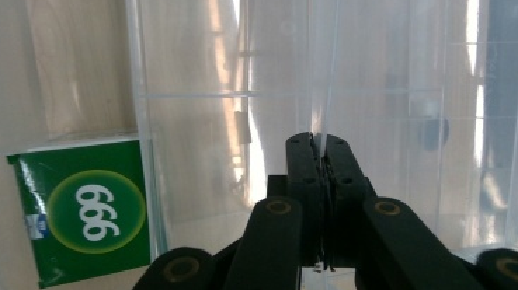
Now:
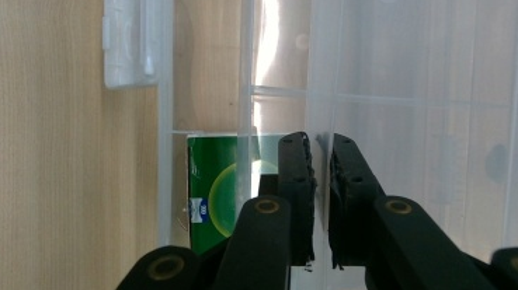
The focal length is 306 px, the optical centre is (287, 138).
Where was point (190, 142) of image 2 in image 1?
[16, 158]
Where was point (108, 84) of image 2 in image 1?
out of view
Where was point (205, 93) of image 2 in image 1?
[82, 94]
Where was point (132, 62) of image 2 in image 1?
out of view
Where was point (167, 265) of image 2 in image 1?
on the gripper
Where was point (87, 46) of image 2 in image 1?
out of view
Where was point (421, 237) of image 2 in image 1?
on the gripper
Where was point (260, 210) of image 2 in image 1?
on the gripper
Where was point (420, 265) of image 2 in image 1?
on the gripper
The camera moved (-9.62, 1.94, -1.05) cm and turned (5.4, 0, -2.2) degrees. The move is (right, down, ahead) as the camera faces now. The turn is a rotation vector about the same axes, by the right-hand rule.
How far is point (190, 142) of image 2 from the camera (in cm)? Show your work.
In image 1: (16, 158)
Lens distortion: small
Corrected for the turn = (16, 158) rotated by (-5.4, 0, 2.2) degrees = (12, 177)
Parallax in x = 12 − 190 = -178 px
Pixels from centre = 12 − 287 = -275 px
Depth = (focal length × move right − pixels from centre × move ahead) / parallax = (306 × (-9.62) − (-275) × (-1.05)) / (-178) = (-2943.72 − 288.75) / (-178) = -3232.47 / (-178) = 18.2 cm
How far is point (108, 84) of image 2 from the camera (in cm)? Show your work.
In image 1: out of view, so can't triangulate
Depth ≈ 18.7 cm
